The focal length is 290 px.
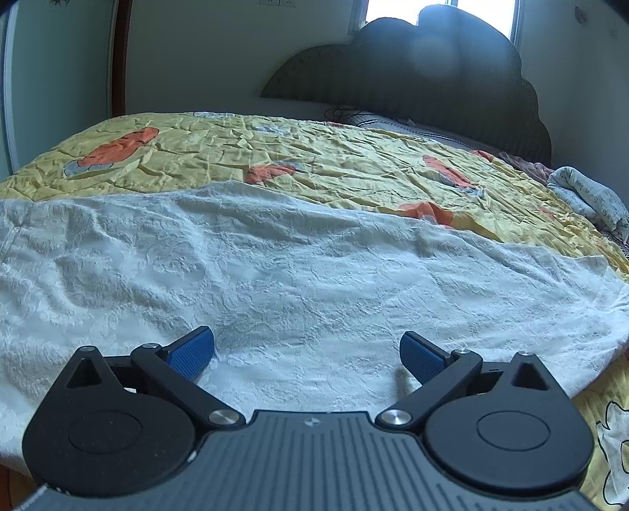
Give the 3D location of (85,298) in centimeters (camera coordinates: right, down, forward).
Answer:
(-12.7, 1.9, 12.9)

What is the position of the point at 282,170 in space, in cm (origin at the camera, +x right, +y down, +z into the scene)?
(-3.4, -11.2, 33.7)

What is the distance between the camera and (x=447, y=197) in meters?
0.371

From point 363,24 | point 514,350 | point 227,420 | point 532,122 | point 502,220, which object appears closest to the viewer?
point 227,420

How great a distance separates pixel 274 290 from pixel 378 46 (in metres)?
1.401

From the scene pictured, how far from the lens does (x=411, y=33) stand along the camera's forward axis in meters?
1.022

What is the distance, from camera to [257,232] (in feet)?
0.673

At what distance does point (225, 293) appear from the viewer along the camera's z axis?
0.160 m

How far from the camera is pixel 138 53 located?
0.918 m

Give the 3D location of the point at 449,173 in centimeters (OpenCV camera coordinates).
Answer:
(25.6, -16.7, 48.1)

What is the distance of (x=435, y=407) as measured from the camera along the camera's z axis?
0.214 feet

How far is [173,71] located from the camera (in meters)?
1.023

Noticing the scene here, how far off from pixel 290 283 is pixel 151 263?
0.087 meters

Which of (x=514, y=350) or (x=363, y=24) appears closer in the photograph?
(x=514, y=350)

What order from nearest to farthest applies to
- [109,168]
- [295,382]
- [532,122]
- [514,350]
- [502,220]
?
1. [295,382]
2. [514,350]
3. [109,168]
4. [502,220]
5. [532,122]

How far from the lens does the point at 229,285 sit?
0.543 ft

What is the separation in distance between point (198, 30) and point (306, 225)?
133.7 cm

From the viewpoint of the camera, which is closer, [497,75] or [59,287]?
[59,287]

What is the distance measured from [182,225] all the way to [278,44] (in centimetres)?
128.1

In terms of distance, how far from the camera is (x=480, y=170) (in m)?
0.581

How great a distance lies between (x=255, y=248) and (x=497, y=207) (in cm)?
40.6

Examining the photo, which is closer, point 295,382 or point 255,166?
point 295,382

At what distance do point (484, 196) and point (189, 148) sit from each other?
18.22 inches
